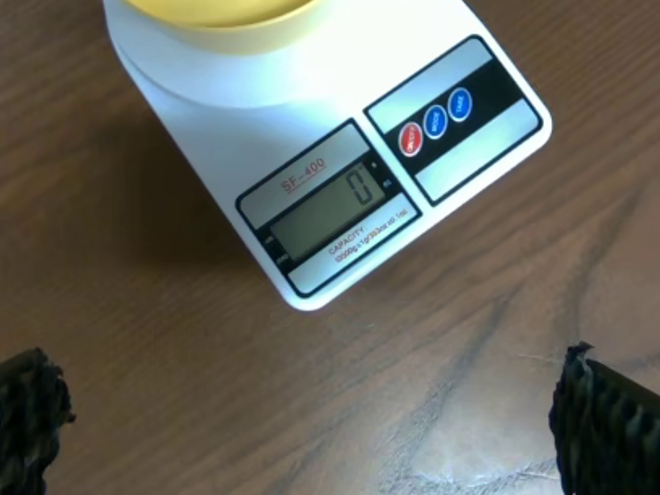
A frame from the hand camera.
The true length of the display, not its pixel size, is 0.051 metres.
The width of the display is 0.019 metres.
The photo places the scale at a depth of 0.243 metres.
